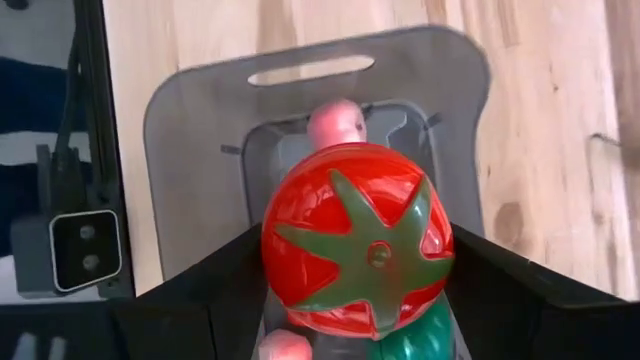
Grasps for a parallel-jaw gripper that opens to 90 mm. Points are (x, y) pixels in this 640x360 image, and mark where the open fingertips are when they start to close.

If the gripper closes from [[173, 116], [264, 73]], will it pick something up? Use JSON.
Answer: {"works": false, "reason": "finger_hits_object"}

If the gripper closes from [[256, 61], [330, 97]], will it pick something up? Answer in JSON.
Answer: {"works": false, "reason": "slips"}

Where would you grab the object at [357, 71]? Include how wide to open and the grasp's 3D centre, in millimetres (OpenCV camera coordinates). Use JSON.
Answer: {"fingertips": [[285, 37], [300, 120]], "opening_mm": 42, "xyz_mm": [-17, -50, 160]}

